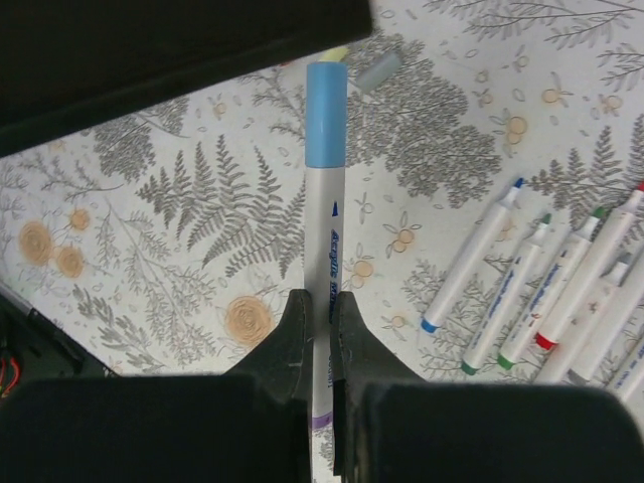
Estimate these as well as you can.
Input: Which object lies further away from the lens, the surface at [28, 368] or the surface at [569, 93]?
Output: surface at [28, 368]
Input: Depth of the surface at [49, 325] minus depth of the surface at [429, 419] (centimeters)? Roughly is fine. Just the number.
Output: 36
Input: Find the distance between the surface at [622, 46] and the camera. I need it in centimeters. Roughly is fine. Just the number.
Output: 24
Input: From where this photo was taken, how far away is the surface at [592, 436] (centimeters)? Roughly is fine. Just the number.
Output: 3
Input: How far back from the lens is the surface at [417, 283] (centimeters)? Roughly is fine. Just the number.
Output: 29
Input: Distance of the surface at [49, 325] relative to the surface at [569, 93] (centimeters)? Roughly is fine. Just the number.
Output: 44
Input: Say how far the surface at [622, 46] is from the surface at [417, 283]. I need it in centimeters. Roughly is fine. Just the number.
Output: 18
